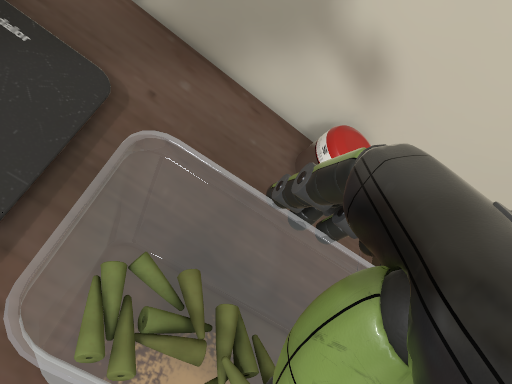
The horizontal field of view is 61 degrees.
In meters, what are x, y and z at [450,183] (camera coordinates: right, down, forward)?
(0.049, -0.002, 0.110)

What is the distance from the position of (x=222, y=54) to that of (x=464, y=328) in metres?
0.399

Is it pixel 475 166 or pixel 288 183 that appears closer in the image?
pixel 288 183

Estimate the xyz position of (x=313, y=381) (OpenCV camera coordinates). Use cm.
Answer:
(1.3, 4.4, 10.0)

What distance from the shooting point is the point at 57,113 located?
11.61 inches

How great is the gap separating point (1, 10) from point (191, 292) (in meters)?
0.244

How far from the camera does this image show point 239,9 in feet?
1.290

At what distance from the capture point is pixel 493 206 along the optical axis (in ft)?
0.336

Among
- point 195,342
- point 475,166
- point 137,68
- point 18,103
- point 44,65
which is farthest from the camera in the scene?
point 475,166

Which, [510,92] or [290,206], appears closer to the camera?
[290,206]

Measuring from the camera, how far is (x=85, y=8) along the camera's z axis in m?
0.376

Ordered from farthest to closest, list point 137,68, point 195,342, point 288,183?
1. point 137,68
2. point 195,342
3. point 288,183

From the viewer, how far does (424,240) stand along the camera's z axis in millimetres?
94

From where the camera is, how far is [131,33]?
394mm

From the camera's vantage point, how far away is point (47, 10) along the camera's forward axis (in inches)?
13.83

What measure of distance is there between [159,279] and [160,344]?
0.034 meters

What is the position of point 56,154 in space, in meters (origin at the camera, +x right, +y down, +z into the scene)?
(-0.131, -0.025, 0.282)

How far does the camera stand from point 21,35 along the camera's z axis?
1.004 ft

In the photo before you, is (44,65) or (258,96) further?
(258,96)

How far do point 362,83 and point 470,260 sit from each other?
35.7 centimetres

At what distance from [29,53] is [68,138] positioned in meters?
0.070

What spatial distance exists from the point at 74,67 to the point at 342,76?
23.8 centimetres

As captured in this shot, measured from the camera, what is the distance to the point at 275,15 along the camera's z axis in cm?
38.8
